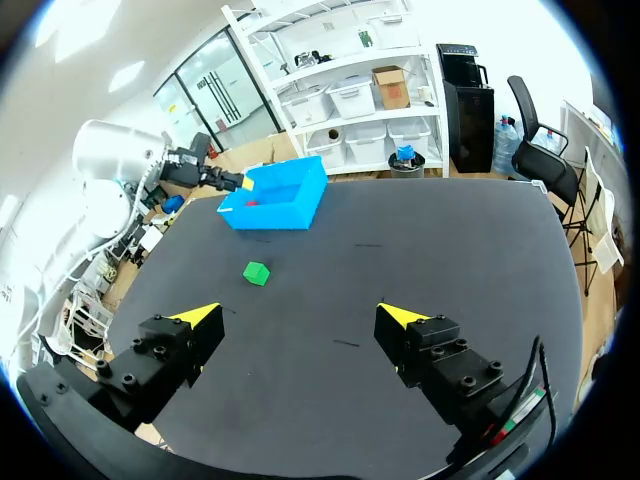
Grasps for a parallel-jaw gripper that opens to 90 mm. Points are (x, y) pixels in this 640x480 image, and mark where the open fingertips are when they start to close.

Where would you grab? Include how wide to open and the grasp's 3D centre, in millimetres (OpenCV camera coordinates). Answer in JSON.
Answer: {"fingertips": [[251, 290], [271, 264]], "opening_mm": 60, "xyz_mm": [-83, 80, 369]}

